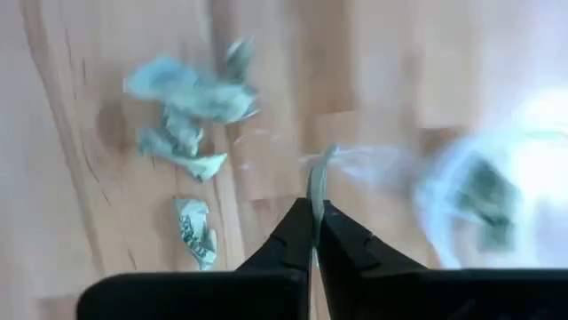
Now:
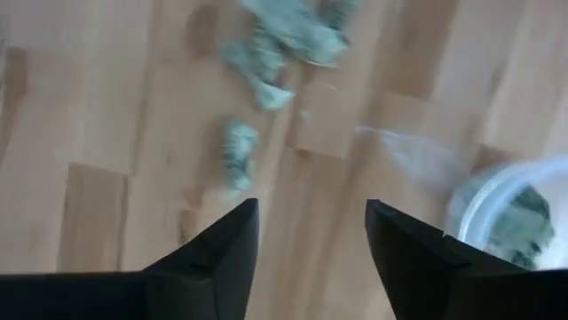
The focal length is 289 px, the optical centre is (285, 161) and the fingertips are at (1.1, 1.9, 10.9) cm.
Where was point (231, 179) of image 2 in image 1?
[197, 257]
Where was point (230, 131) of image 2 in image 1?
[180, 212]
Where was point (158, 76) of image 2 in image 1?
[88, 185]
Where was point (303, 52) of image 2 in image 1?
[216, 118]
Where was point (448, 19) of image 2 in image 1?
[348, 25]
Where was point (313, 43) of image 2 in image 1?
[223, 104]
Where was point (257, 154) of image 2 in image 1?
[213, 223]
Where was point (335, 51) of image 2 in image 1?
[246, 105]
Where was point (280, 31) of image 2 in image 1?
[186, 107]
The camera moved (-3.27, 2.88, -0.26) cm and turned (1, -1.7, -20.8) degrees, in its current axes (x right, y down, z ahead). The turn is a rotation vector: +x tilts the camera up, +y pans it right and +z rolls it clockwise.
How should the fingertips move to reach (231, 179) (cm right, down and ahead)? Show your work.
Match in image 1: (197, 257)
Lens distortion: small
Without the rotation = (197, 257) rotated by (-1, 1.7, 20.8) degrees = (177, 226)
Parallax in x = 177 - 231 = -54 px
Pixels from centre = 177 - 285 = -108 px
Depth = (focal length * move right - pixels from centre * move ahead) / parallax = (289 * (-3.27) - (-108) * (-0.26)) / (-54) = (-945.03 - 28.08) / (-54) = -973.11 / (-54) = 18.0 cm
Right of the camera = (x - centre x) * depth / focal length = (231 - 285) * 18.0 / 289 = -3.4 cm
Down from the camera = (y - centre y) * depth / focal length = (179 - 161) * 18.0 / 289 = 1.1 cm
From the fingertips = (right, down, depth) - fingertips = (-3.4, 1.1, 18.0) - (1.1, 1.9, 10.9) = (-4.5, -0.8, 7.1) cm
Between the fingers? no
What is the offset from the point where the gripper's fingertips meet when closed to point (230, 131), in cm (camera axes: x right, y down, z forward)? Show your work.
Match in image 1: (180, 212)
Lens distortion: small
Without the rotation = (180, 212) rotated by (-1, 1.7, 20.8) degrees = (177, 178)
Parallax in x = 177 - 230 = -53 px
Pixels from centre = 177 - 285 = -108 px
Depth = (focal length * move right - pixels from centre * move ahead) / parallax = (289 * (-3.27) - (-108) * (-0.26)) / (-53) = (-945.03 - 28.08) / (-53) = -973.11 / (-53) = 18.4 cm
Right of the camera = (x - centre x) * depth / focal length = (230 - 285) * 18.4 / 289 = -3.5 cm
Down from the camera = (y - centre y) * depth / focal length = (131 - 161) * 18.4 / 289 = -1.9 cm
From the fingertips = (right, down, depth) - fingertips = (-3.5, -1.9, 18.4) - (1.1, 1.9, 10.9) = (-4.6, -3.8, 7.5) cm
Between the fingers? no
